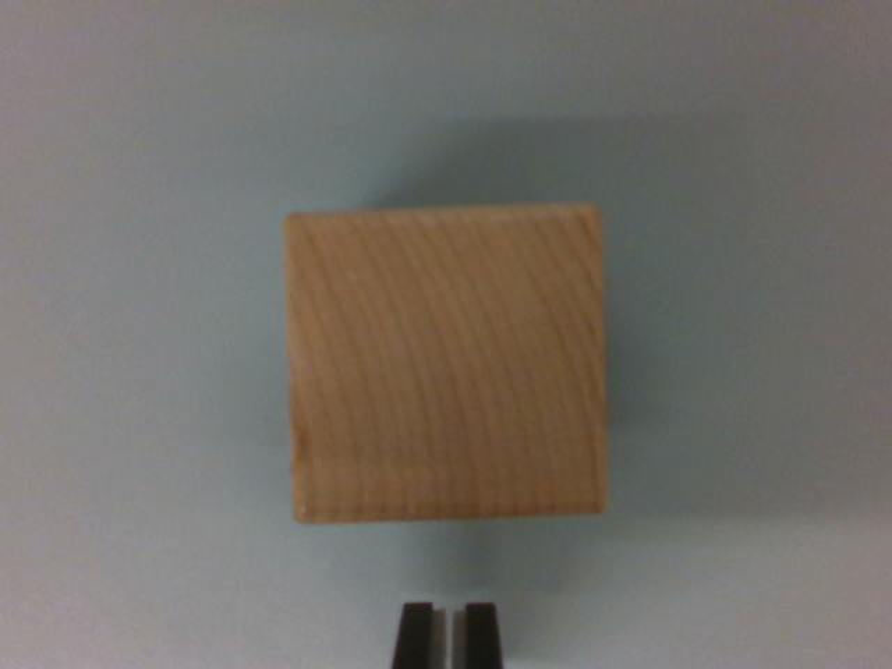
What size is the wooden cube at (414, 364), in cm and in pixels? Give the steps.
Actual span ≈ 4.3 cm
Edges: (289, 368), (604, 358)
Span in pixels = √((604 − 289)² + (368 − 358)²) = 315 px
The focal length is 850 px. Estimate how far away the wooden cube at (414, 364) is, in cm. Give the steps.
Depth = focal length × actual span ÷ span in pixels = 850 × 4.3 ÷ 315 = 11.6 cm
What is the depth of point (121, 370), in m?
0.16
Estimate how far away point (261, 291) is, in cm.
15.9
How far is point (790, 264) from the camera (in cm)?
15.9
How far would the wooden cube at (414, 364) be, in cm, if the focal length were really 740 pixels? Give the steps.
Depth = focal length × actual span ÷ span in pixels = 740 × 4.3 ÷ 315 = 10.1 cm
